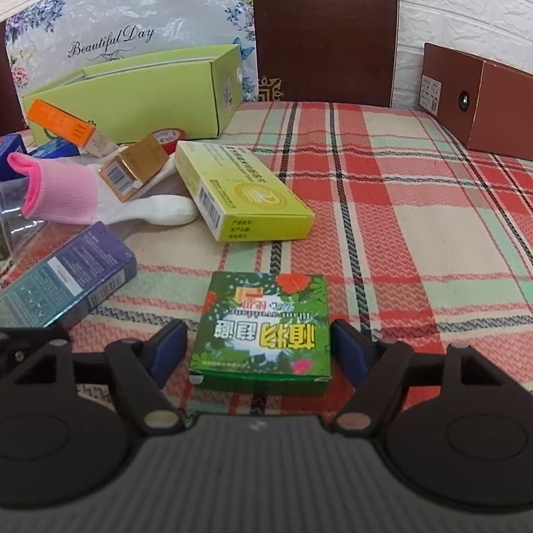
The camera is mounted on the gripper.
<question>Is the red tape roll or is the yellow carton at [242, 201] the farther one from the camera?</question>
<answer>The red tape roll</answer>
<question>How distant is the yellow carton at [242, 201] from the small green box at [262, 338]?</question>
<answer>Roughly 0.103 m</answer>
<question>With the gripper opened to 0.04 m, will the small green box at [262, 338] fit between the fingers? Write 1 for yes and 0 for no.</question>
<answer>0</answer>
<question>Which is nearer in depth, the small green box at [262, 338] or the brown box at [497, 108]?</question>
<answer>The small green box</answer>
